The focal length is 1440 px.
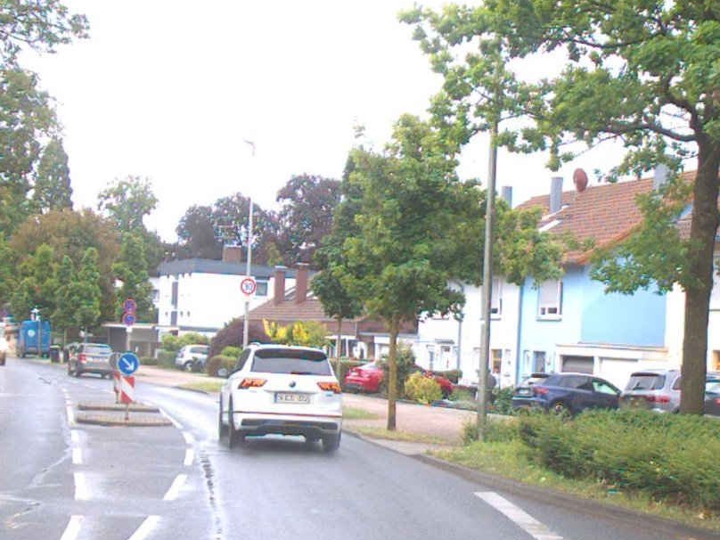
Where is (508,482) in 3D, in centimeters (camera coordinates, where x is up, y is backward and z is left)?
(-238, -1682, -175)

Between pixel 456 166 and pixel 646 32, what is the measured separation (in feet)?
43.0

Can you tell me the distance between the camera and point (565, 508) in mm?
14573

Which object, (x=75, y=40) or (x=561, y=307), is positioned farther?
(x=561, y=307)

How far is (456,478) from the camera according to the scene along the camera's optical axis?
1792cm

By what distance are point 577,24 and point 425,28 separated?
206 cm

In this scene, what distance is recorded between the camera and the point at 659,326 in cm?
4958

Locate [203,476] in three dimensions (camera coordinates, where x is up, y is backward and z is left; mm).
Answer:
(-2477, -18144, 1970)

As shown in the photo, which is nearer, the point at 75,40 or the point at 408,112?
the point at 75,40

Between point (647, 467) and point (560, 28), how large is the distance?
6896 millimetres

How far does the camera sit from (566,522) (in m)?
13.4

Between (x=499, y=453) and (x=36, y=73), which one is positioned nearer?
(x=499, y=453)

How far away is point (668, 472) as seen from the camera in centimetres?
1384

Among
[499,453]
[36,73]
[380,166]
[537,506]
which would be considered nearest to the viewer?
[537,506]

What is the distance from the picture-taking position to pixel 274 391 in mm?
22376

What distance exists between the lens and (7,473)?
1786 cm

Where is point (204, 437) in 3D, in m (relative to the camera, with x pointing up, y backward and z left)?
(-2.83, -25.54, 2.74)

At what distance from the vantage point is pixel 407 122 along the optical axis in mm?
31676

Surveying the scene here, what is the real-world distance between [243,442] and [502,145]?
602cm

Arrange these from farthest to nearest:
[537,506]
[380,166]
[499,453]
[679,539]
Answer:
[380,166] > [499,453] > [537,506] > [679,539]

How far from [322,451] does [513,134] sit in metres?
5.63

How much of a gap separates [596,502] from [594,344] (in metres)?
32.1

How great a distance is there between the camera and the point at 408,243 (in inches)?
1210
